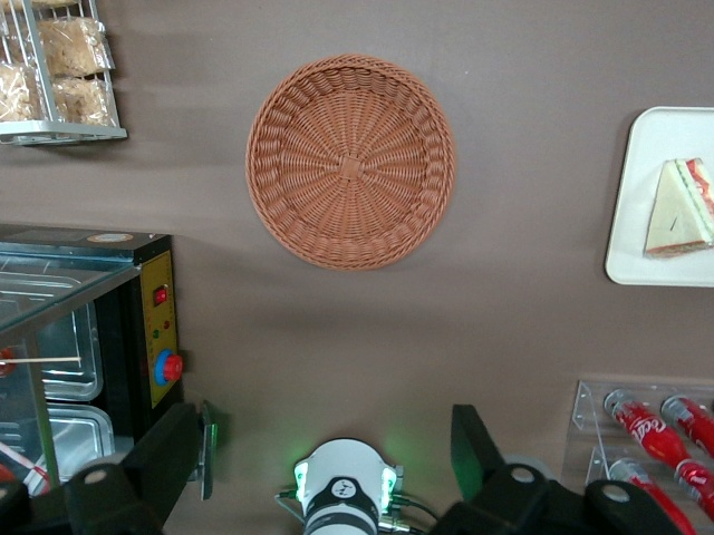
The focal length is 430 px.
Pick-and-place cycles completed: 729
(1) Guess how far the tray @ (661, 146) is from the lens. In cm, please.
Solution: approx. 63.1 centimeters
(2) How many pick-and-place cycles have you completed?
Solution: I have completed 729 pick-and-place cycles.
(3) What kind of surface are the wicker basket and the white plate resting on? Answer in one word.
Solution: Table
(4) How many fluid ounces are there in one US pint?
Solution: There are 16 US fluid ounces in one US pint.
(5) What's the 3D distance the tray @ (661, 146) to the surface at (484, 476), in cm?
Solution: approx. 70.4 centimeters
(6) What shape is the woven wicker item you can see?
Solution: Round and shallow
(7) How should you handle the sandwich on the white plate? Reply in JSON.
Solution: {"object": "sandwich", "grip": "gentle", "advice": "Hold it lightly by its sides so the soft bread isn't crushed and the filling stays in."}
